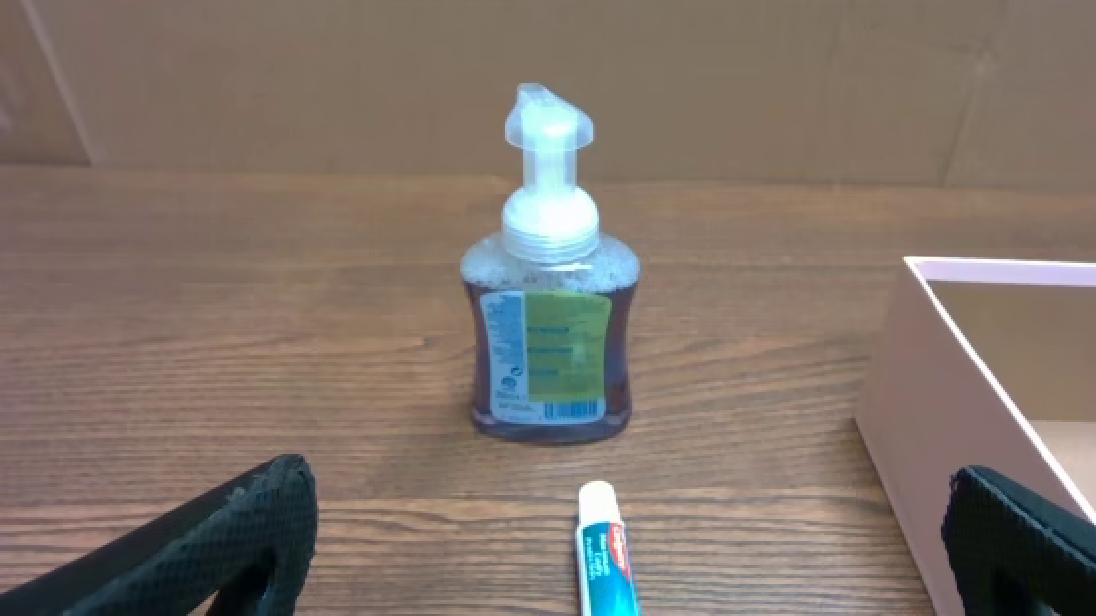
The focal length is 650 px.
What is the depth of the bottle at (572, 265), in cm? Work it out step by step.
Real span ≈ 7.9 cm
Edge pixels: (463, 259), (639, 269)
Span in the image = √((639 − 463)² + (269 − 259)²) = 176 px
Distance from the camera = focal length × real span / span in the image = 650 × 7.9 / 176 = 29.2 cm
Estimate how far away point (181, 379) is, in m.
0.352
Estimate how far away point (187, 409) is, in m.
0.333
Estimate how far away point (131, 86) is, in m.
0.545
